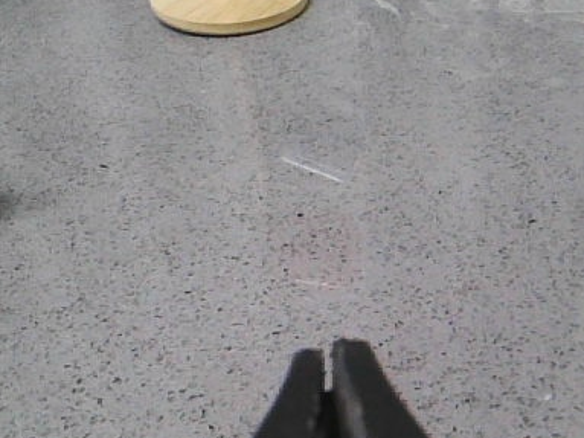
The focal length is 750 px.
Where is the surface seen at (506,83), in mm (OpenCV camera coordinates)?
(138, -87, 475)

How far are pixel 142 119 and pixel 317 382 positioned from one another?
0.39 metres

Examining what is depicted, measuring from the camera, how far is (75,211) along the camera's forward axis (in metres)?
0.40

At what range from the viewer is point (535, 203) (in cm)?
37.2

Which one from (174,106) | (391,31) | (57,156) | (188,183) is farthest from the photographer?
(391,31)

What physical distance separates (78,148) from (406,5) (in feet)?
0.95

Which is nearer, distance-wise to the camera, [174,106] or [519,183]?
[519,183]

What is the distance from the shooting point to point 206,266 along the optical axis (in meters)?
0.35

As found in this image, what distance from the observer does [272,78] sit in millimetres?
505

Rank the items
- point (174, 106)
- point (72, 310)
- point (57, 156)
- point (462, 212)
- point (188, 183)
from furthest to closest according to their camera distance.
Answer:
1. point (174, 106)
2. point (57, 156)
3. point (188, 183)
4. point (462, 212)
5. point (72, 310)

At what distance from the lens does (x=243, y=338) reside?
1.034ft

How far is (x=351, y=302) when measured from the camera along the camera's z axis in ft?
1.07

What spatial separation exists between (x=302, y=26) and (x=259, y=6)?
0.04 metres

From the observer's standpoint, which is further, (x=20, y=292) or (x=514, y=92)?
(x=514, y=92)

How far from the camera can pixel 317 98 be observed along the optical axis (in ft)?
1.56

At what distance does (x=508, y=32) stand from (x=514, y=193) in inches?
7.94

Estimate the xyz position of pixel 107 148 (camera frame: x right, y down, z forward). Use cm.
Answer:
(-10.8, -4.1, 44.6)

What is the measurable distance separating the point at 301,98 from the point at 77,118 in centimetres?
14.2

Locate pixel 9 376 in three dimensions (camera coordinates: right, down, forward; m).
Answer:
(-0.113, 0.063, 0.310)

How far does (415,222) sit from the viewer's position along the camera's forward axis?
14.45 inches

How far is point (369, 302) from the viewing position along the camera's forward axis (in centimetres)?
32.5

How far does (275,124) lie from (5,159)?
158 mm

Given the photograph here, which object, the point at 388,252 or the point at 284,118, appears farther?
the point at 284,118
